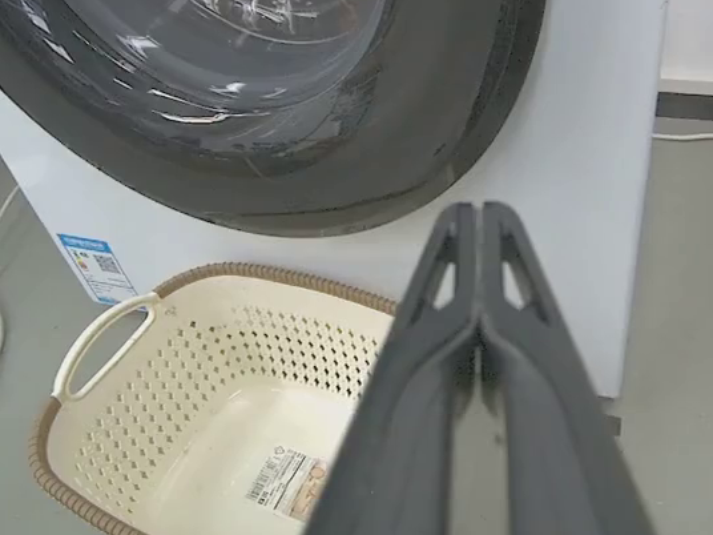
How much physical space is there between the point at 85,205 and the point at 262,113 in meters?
0.29

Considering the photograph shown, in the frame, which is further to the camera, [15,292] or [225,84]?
[15,292]

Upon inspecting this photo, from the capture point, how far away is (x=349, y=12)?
17.77 inches

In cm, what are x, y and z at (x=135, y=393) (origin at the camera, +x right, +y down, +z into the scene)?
(-19.9, 11.1, 64.7)

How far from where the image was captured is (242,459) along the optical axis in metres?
0.68

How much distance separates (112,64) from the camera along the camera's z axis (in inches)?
21.12

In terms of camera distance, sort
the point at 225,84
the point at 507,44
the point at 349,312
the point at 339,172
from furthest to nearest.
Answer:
the point at 349,312, the point at 225,84, the point at 339,172, the point at 507,44

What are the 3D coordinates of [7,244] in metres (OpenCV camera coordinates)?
(-0.500, -0.038, 1.024)

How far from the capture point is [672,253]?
758mm

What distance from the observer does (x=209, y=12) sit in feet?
1.70

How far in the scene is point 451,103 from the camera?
0.39 m

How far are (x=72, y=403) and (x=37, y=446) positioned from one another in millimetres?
49

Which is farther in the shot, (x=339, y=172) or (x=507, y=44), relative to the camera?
(x=339, y=172)

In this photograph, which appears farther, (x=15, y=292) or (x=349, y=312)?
(x=15, y=292)

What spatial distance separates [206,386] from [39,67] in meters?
0.34

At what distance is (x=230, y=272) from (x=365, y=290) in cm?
13.2

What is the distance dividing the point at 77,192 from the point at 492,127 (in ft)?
1.55

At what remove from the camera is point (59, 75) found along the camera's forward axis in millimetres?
537

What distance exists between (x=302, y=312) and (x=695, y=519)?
39.7 centimetres

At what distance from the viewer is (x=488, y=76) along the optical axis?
0.36m

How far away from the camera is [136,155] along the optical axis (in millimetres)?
557

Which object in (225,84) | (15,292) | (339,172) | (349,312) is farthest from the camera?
(15,292)

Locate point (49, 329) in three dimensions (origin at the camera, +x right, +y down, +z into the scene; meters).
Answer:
(-0.371, 0.071, 0.873)
